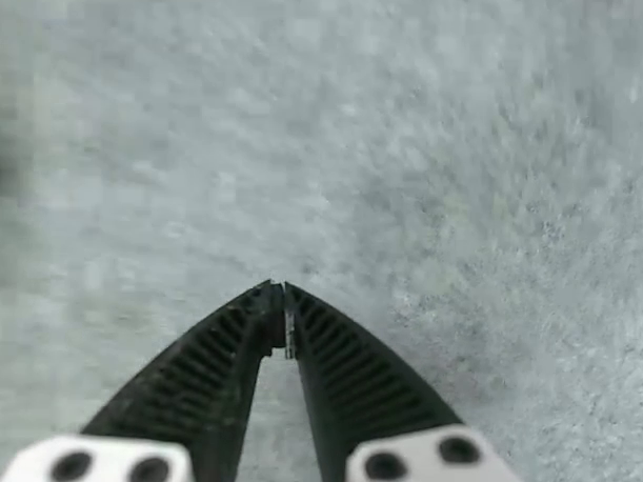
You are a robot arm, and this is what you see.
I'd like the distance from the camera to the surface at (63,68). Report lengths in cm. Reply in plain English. The range from the camera to the surface at (63,68) is 13.5 centimetres.
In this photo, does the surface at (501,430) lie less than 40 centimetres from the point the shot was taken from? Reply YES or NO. YES
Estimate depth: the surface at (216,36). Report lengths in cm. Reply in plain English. The surface at (216,36) has a depth from the camera of 14.0 centimetres.
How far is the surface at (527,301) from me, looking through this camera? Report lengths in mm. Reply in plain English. Looking through the camera, the surface at (527,301) is about 188 millimetres away.
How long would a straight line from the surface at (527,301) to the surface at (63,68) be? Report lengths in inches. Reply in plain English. From the surface at (527,301) to the surface at (63,68) it is 7.0 inches.
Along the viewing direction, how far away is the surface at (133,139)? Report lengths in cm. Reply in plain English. The depth of the surface at (133,139) is 14.3 centimetres.
